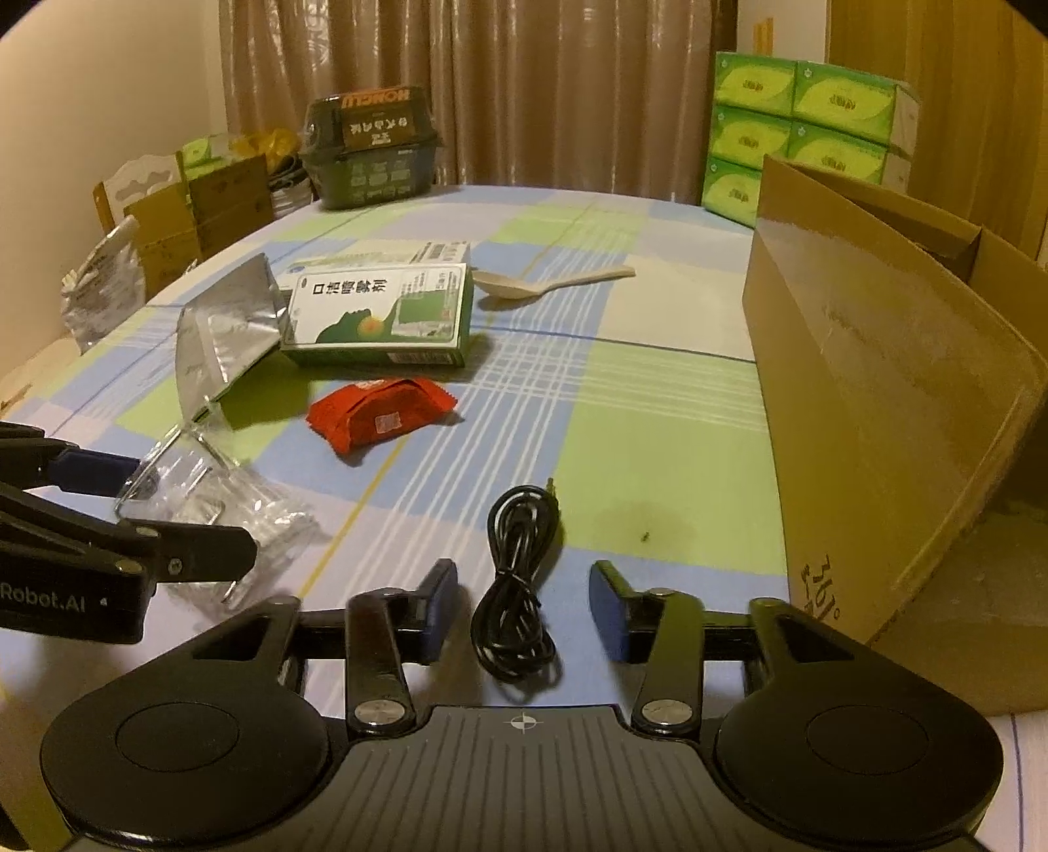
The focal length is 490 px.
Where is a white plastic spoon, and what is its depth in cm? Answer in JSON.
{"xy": [496, 285], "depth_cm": 33.6}
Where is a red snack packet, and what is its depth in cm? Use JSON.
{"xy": [361, 412], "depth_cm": 22.0}
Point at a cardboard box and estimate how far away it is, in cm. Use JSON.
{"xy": [900, 324], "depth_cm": 9.6}
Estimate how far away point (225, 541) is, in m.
0.133
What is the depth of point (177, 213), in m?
0.878
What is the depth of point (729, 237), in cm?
50.4
